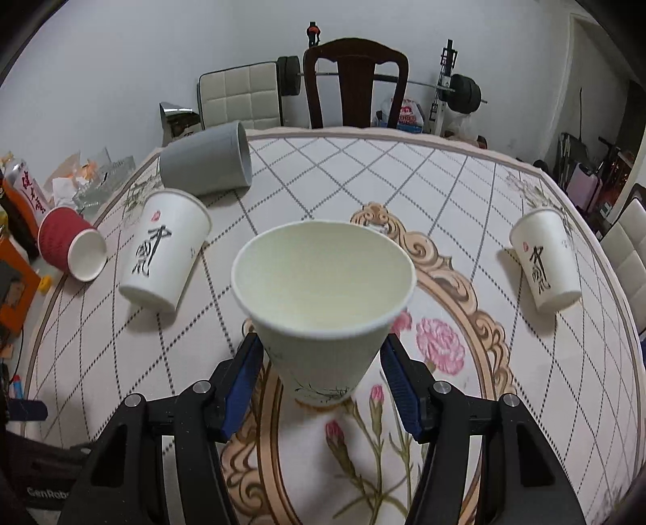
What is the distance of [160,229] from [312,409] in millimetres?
171

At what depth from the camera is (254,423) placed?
0.444ft

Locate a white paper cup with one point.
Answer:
(323, 306)

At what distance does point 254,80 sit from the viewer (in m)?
0.856

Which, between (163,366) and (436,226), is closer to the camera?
(163,366)

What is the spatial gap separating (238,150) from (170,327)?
0.620ft

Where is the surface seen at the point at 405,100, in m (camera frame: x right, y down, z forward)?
(0.624, -1.277, 1.430)

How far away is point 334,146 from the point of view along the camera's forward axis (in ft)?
1.162

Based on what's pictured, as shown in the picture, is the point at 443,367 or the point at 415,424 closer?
the point at 415,424

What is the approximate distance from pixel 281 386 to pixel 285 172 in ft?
0.852

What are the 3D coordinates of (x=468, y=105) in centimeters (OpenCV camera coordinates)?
(107.3, -121.8, 125.4)

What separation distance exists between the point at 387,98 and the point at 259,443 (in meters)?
2.098

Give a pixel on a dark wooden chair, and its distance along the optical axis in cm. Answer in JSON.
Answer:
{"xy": [355, 81], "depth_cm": 76.2}

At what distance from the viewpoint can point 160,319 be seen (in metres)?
0.180

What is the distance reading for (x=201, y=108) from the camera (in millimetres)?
927

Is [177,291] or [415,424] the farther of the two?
[177,291]

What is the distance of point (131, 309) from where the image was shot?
0.607ft

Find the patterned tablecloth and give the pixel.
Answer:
[531, 370]

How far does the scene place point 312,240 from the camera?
0.384 feet

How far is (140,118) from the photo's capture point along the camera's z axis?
22.45 inches
